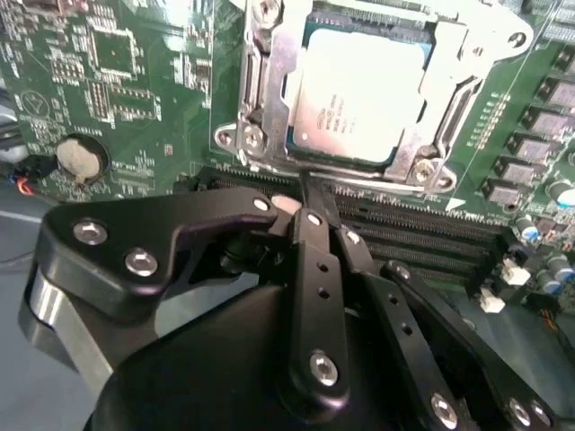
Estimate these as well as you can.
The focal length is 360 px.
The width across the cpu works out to 44 mm.
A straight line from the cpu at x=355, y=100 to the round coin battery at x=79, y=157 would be 124 mm long.
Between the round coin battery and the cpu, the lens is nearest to the cpu.
